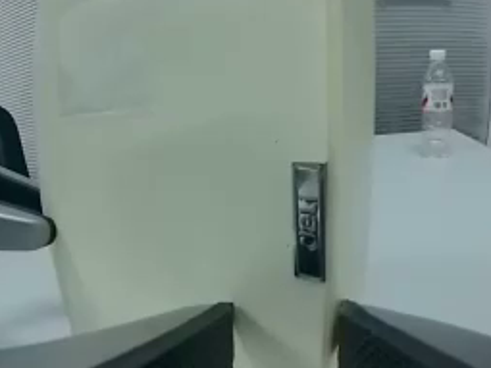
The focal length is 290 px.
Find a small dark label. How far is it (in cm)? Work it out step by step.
Position in the image: (310, 222)
Edges: (310, 162), (310, 278)
Apparent size = 278 - 162 = 116 px
Actual size ≈ 4.2 cm
Distance = focal length × actual size / apparent size = 290 × 4.2 / 116 = 10.5 cm
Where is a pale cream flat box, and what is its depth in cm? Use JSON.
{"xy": [191, 128], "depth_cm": 11.2}
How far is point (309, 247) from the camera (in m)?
0.102
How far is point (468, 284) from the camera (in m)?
0.259
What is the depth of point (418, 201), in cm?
43.1
